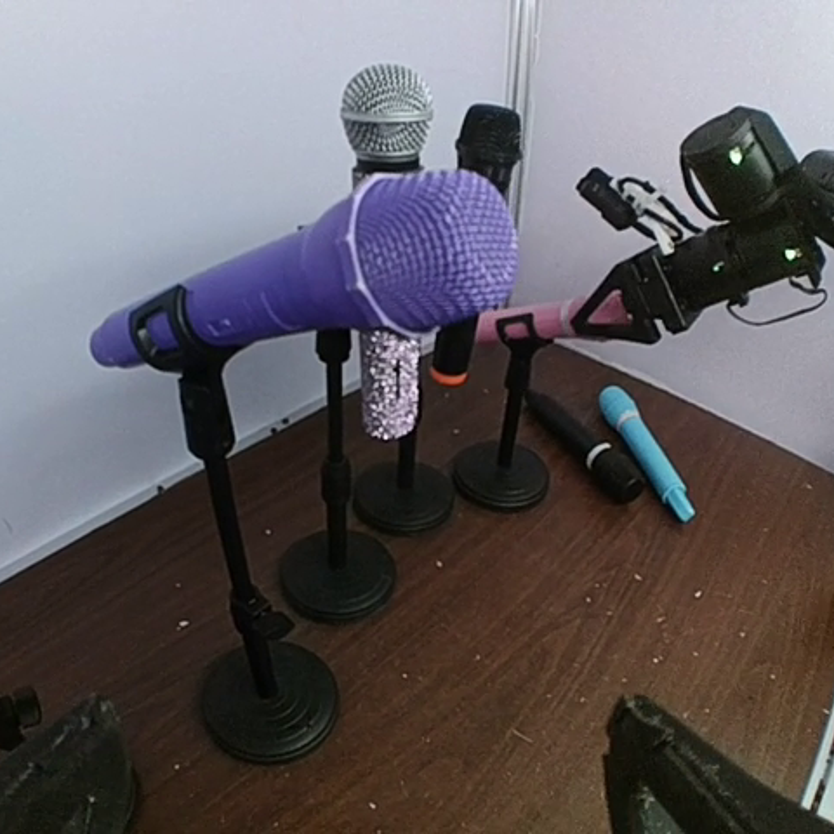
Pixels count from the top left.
The pink microphone located at (551, 317) is the target. Which way does the purple microphone located at (412, 252) have to move in the image to reach it, right or left?
right
to bring the pink microphone located at (551, 317) to the purple microphone located at (412, 252), closer to camera or farther from camera?
closer
The black microphone located at (490, 138) is staying where it is; to get the purple microphone located at (412, 252) there, must it go farther from the camera or closer to it?
farther
Looking at the picture, would you say the short black stand located at (270, 699) is left or right of the pink microphone located at (551, 317)?
left
Compared with the black microphone located at (490, 138), which side is the short black stand located at (270, 699) on in the image, left or right?
left
Considering only the vertical axis of the image, is the short black stand located at (270, 699) down or up from the black microphone located at (490, 138)?
down
Toward the pink microphone located at (551, 317), does the black microphone located at (490, 138) need to move up or down in the image?
down
With respect to the image's vertical axis, is the short black stand located at (270, 699) displaced down or up from the purple microphone located at (412, 252)?
down
